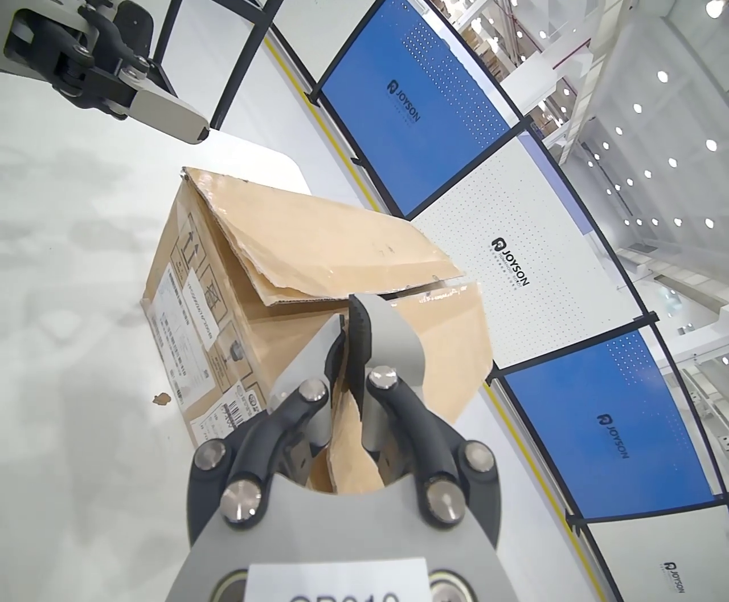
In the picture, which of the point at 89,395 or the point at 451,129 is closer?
the point at 89,395

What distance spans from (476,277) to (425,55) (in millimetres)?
1709

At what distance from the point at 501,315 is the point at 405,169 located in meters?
1.44

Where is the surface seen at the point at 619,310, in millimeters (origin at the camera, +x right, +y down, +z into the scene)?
(1766, 54, 1719)

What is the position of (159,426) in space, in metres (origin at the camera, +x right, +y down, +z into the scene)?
(-0.166, 0.107, 0.234)

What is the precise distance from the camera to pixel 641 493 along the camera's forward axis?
5.984 feet

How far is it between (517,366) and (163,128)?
2.57 meters

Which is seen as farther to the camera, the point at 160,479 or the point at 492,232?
the point at 492,232

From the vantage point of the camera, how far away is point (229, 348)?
155 millimetres

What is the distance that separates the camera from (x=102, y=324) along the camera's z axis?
24.0 cm

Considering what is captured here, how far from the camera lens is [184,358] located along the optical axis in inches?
8.76

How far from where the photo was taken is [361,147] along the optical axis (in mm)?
2432

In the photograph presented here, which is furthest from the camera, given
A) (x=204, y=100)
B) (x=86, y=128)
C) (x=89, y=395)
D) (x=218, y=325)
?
(x=204, y=100)

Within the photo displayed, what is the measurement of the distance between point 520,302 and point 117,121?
7.772 ft

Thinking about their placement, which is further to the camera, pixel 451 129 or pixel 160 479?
pixel 451 129

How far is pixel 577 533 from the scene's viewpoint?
2061mm

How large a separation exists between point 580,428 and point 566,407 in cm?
18.0

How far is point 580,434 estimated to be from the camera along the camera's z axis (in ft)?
6.59

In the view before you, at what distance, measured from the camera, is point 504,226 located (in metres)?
2.01

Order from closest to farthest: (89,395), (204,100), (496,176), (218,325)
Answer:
(218,325), (89,395), (204,100), (496,176)

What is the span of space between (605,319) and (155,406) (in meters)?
2.44

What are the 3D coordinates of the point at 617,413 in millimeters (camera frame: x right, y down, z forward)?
(1885, 791, 1842)

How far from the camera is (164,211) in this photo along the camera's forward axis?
13.10 inches
